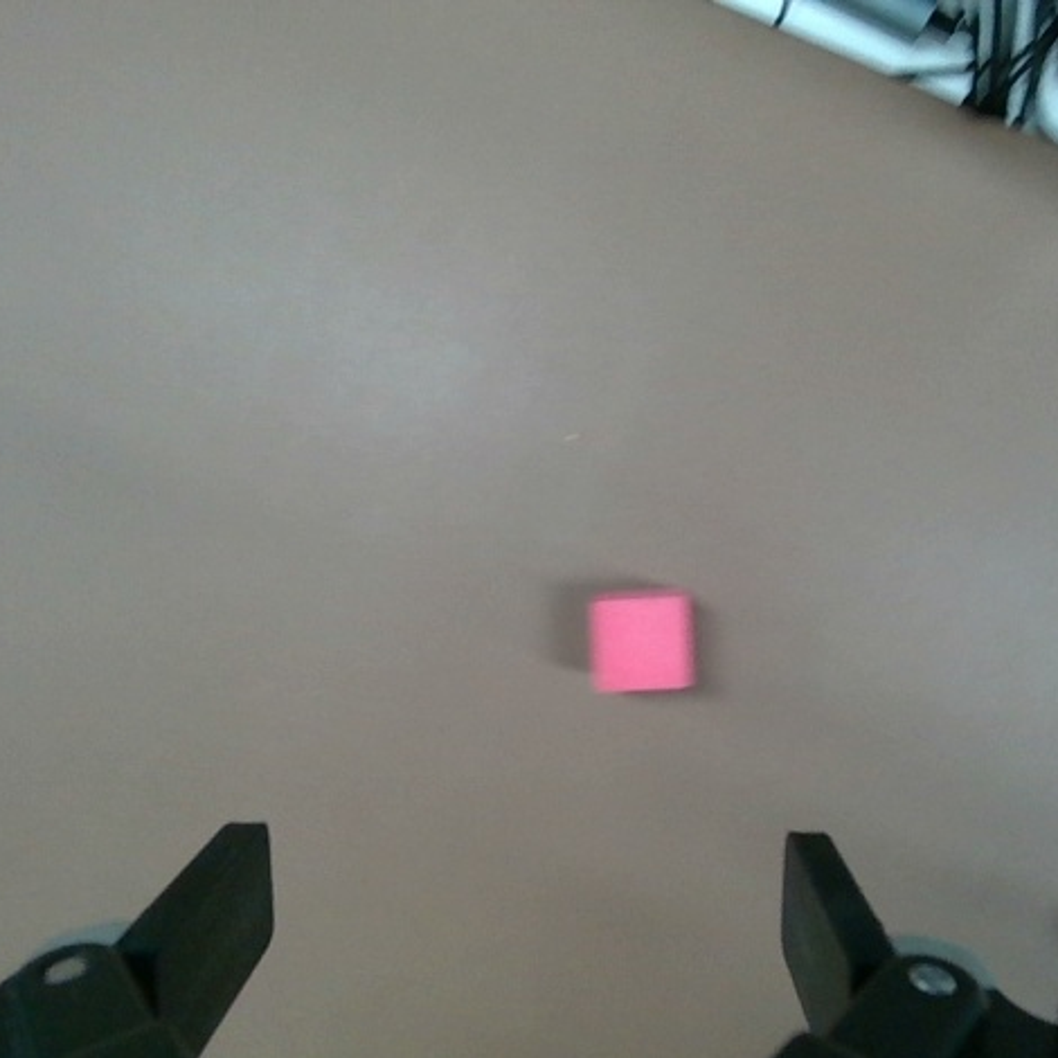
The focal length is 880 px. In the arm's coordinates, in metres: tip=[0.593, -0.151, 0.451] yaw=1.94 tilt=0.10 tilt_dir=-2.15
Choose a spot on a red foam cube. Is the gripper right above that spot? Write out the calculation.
Red foam cube: at (644, 647)
Going straight down, the gripper lands at: (606, 642)
Gap right in the picture ≈ 0.025 m
Gap up in the picture ≈ -0.003 m
Picture right, in the arm's axes = (cos(yaw), sin(yaw)) = (cos(1.94), sin(1.94)) = (-0.361, 0.933)
Picture up, in the arm's axes = (-sin(yaw), cos(yaw)) = (-0.933, -0.361)
Move = gap right * picture right + gap up * picture up = 0.025 * (-0.361, 0.933) + (-0.003) * (-0.933, -0.361) = (-0.006, 0.024) m
Goal = tip + move = (0.593, -0.151) + (-0.006, 0.024) = (0.587, -0.127) m
Length of the move = sqrt((-0.006)^2 + 0.024^2) = 0.025 m
Lined up (within 0.02 m)? 0.025 >= 0.02, so no
